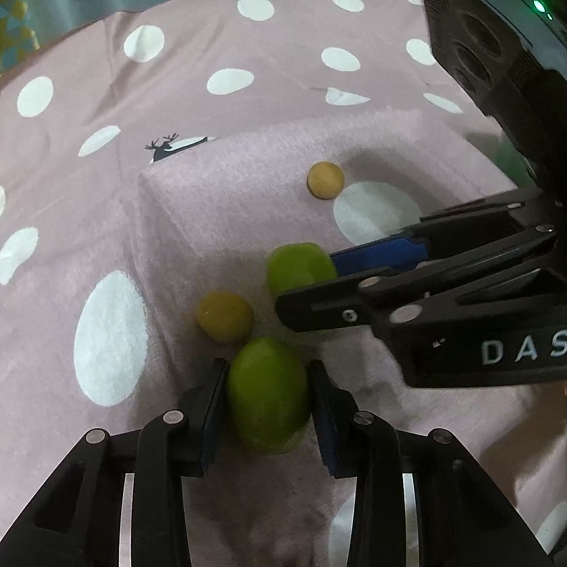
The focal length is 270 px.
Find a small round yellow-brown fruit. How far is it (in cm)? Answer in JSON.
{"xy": [224, 315], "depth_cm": 11.9}
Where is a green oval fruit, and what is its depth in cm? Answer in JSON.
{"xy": [268, 380], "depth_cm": 9.4}
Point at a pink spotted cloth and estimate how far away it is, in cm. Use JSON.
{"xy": [86, 243], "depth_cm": 16.5}
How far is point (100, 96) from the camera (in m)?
0.254
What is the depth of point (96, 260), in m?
0.144
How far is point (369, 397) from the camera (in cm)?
11.8
